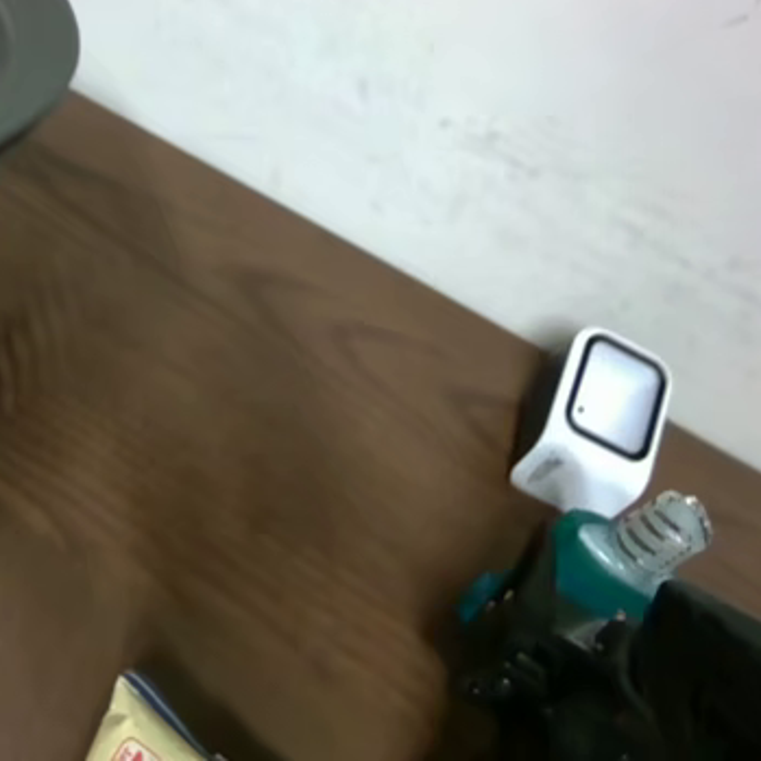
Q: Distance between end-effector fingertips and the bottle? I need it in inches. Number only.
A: 12.8
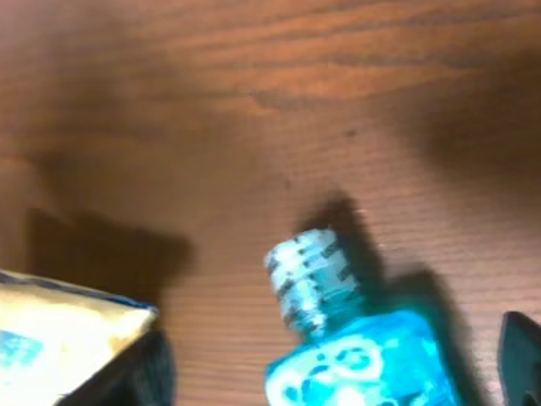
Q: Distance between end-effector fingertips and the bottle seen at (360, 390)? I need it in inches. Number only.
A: 3.2
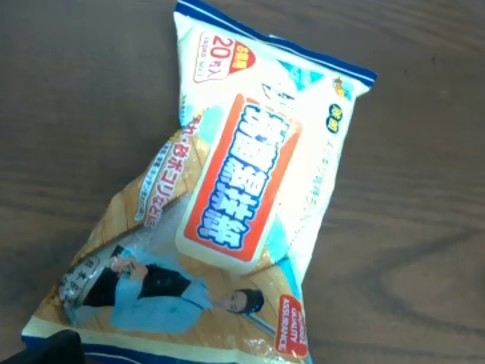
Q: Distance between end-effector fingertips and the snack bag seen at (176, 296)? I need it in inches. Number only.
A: 4.7
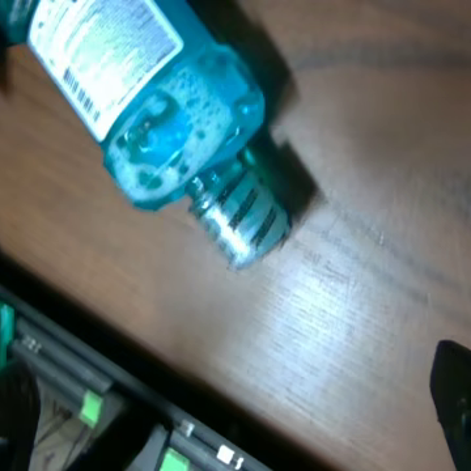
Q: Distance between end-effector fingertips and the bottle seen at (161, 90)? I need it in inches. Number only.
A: 4.3
